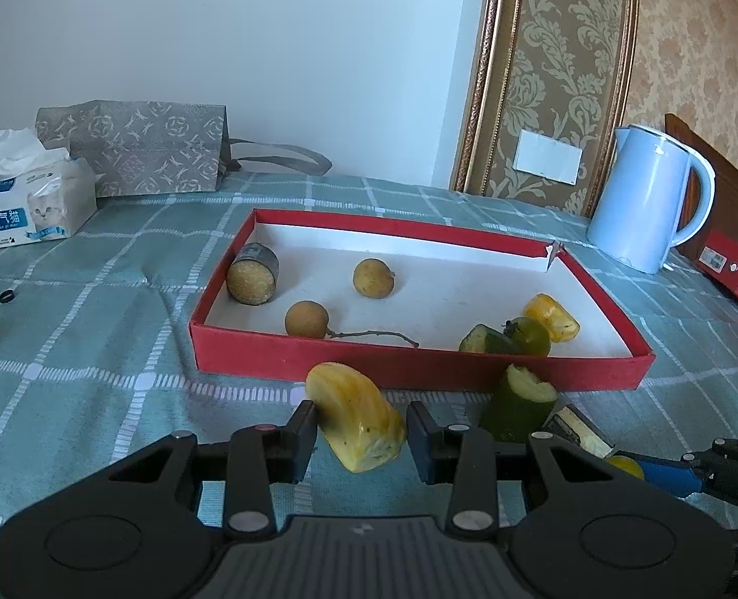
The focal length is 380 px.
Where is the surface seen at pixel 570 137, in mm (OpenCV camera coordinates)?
(446, -364, 709)

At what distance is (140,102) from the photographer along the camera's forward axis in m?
0.376

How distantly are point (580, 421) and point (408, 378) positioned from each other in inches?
3.84

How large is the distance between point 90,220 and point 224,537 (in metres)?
0.455

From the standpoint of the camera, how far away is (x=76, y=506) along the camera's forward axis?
5.0 cm

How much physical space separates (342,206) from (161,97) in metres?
0.514

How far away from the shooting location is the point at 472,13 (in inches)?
22.97

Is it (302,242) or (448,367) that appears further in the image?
(302,242)

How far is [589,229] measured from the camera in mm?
585

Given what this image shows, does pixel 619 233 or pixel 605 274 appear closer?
pixel 605 274

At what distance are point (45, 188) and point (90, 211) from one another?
8.7 centimetres

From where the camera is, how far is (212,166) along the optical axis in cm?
44.5

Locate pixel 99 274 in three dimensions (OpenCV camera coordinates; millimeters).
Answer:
(-230, -25, 267)

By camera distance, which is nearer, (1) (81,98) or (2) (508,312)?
(2) (508,312)

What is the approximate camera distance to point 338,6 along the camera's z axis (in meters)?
0.592

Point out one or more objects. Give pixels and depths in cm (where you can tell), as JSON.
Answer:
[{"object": "tissue pack", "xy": [29, 208]}, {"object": "blue kettle", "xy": [646, 203], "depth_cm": 48.1}, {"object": "bench", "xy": [85, 387], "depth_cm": 16.9}]

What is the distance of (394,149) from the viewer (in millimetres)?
770

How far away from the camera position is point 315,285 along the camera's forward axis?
0.298m
